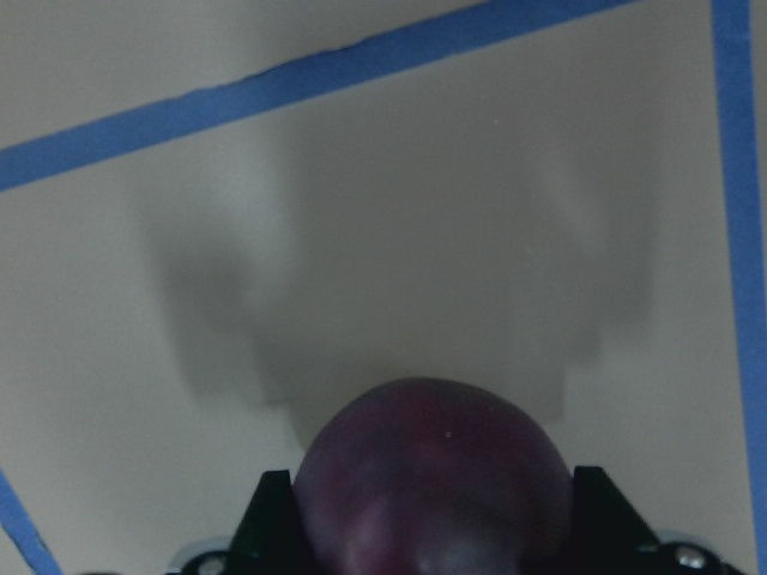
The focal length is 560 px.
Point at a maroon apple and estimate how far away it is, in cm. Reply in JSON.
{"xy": [433, 478], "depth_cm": 12.4}
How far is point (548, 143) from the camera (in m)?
0.14
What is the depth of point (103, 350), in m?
0.16
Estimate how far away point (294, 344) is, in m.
0.16
